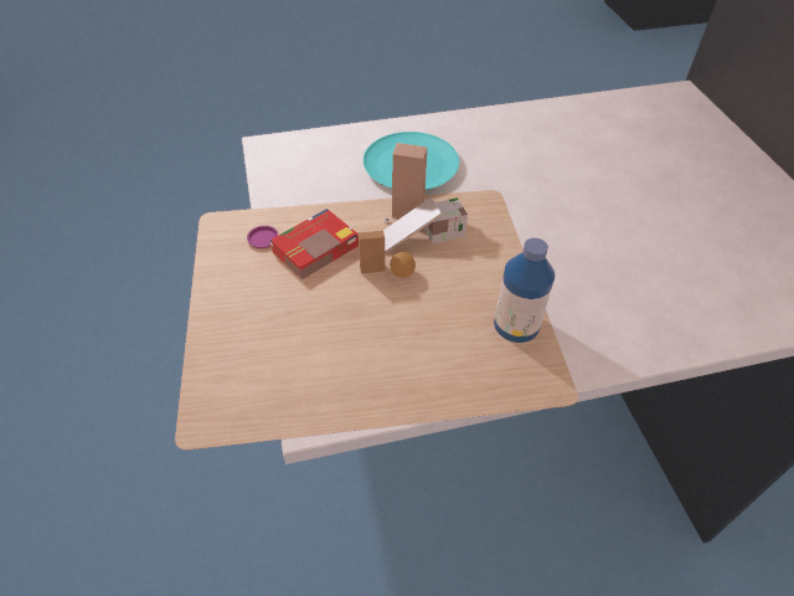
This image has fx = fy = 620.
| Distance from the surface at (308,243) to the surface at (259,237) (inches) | 4 in |
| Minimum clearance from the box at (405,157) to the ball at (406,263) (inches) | 4 in |
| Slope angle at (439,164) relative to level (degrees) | 3 degrees |
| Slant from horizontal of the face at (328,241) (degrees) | 1 degree |
